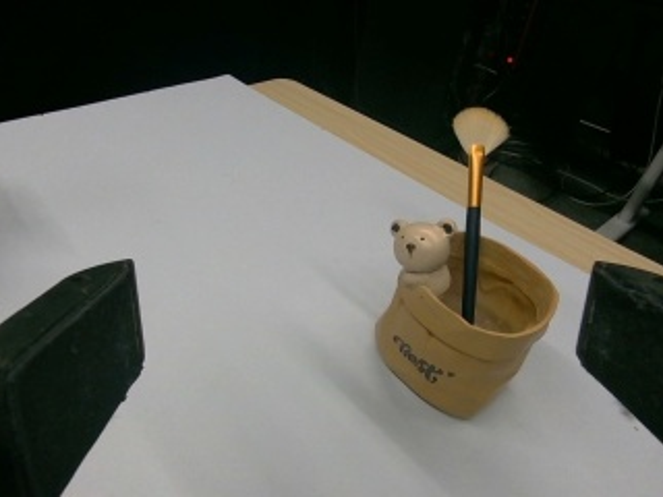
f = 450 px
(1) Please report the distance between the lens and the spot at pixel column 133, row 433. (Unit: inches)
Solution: Roughly 9.2 in.
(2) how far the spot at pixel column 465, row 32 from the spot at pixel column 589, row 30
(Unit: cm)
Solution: Roughly 52.9 cm.
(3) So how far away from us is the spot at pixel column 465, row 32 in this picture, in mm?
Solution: Roughly 1471 mm.
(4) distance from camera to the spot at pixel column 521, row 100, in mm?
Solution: Roughly 1906 mm.
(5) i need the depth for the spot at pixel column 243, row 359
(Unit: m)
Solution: Roughly 0.276 m.
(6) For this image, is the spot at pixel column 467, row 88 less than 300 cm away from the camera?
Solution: Yes.
